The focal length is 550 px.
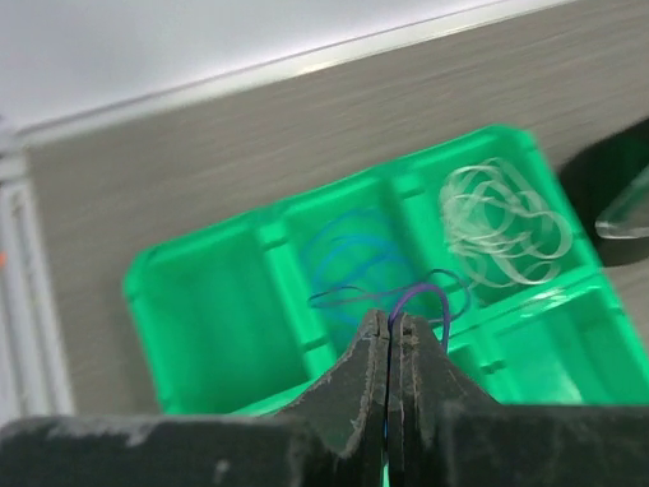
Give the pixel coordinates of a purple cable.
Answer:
(429, 296)

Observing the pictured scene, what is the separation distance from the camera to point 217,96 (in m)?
0.60

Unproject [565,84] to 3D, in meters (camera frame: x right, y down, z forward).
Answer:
(0.266, -0.176, 0.578)

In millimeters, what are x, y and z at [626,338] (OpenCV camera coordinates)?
(246, 78, 417)

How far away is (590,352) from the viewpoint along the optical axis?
0.48 metres

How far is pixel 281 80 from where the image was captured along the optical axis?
602mm

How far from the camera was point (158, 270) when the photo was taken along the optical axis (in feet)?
1.68

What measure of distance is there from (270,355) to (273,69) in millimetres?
304

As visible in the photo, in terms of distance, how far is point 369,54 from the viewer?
1.991ft

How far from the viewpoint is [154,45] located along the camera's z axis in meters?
0.56

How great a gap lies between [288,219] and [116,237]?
172 millimetres

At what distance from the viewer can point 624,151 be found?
16.77 inches

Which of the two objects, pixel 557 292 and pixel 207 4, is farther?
pixel 207 4

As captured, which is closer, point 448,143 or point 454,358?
point 454,358

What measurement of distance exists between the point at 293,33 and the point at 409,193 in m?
0.24

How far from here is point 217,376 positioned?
511 mm

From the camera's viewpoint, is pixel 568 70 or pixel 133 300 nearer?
pixel 133 300

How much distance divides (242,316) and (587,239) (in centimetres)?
33.0
